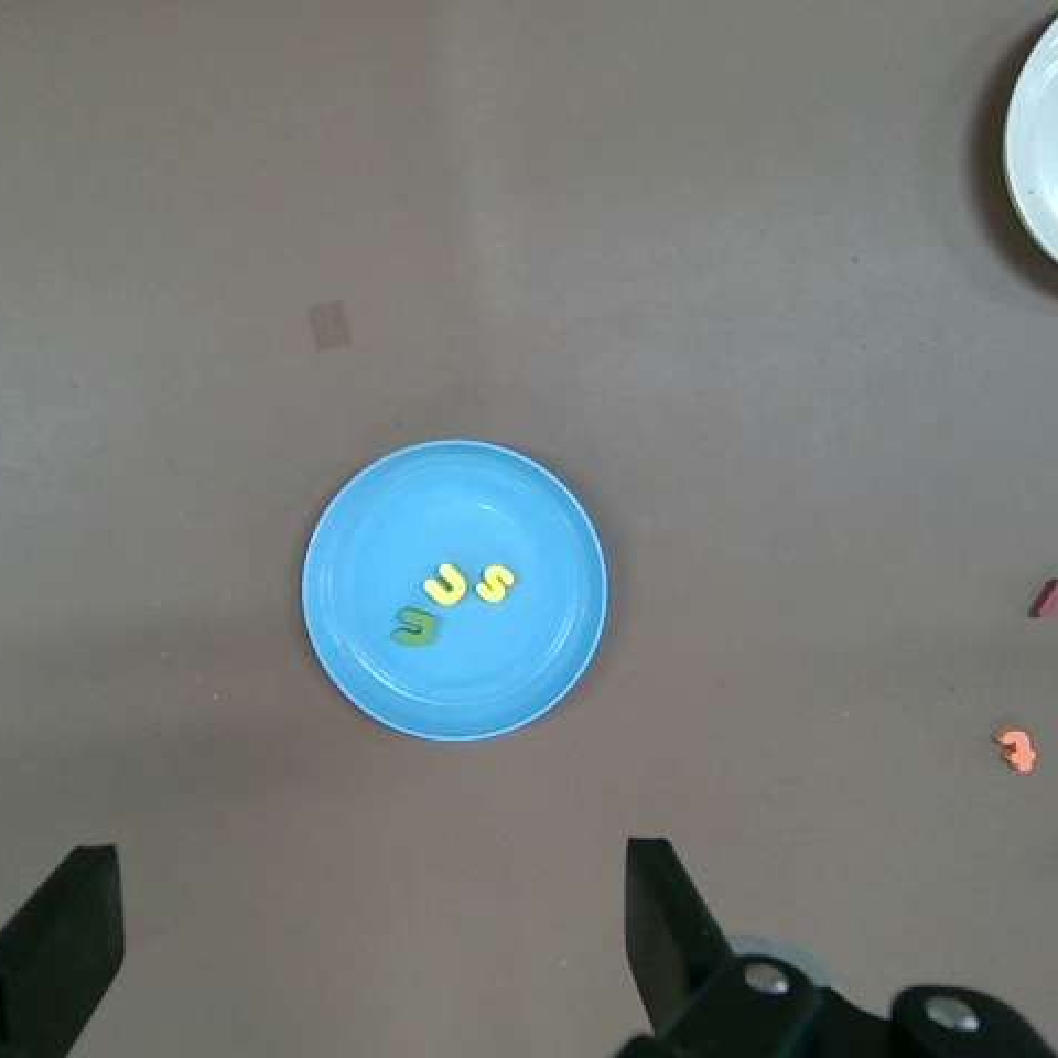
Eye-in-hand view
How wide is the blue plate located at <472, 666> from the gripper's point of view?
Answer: Best guess: 0.197 m.
